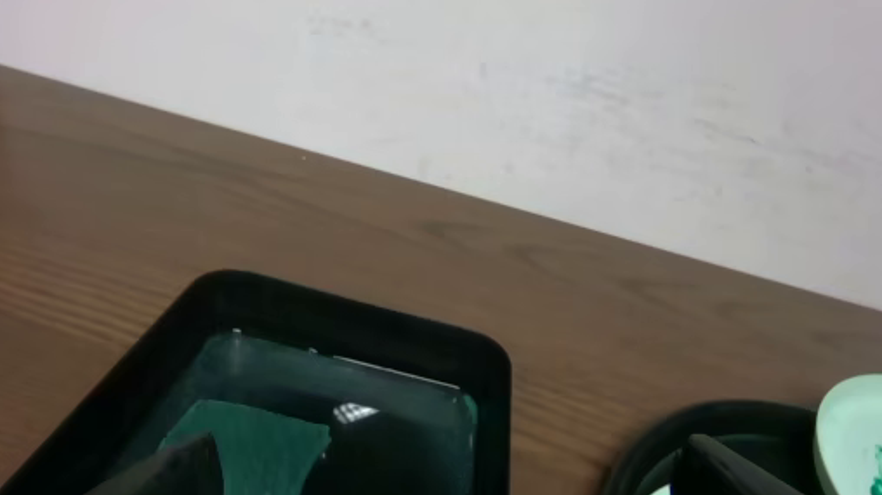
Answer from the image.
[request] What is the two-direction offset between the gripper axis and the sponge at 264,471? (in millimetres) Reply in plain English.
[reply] The alignment correction needed for the sponge at 264,471 in the gripper's own frame is 79 millimetres to the left and 114 millimetres down.
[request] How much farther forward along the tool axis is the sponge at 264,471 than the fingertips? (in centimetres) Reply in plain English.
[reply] Ignoring sideways offset, the sponge at 264,471 is ahead of the fingertips along the gripper's pointing direction by 10.7 centimetres.
